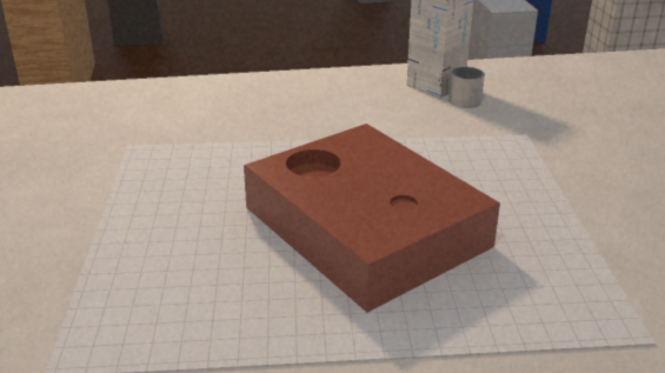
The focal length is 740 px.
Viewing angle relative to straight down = 58°
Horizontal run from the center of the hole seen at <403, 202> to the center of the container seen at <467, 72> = 24.3 centimetres
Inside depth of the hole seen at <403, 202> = 0.3 centimetres
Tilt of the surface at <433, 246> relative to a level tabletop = 90°
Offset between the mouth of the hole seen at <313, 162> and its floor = 1.1 centimetres
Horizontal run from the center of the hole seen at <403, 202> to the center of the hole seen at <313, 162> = 7.7 centimetres
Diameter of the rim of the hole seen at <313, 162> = 3.8 centimetres
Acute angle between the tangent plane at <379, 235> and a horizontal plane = 0°
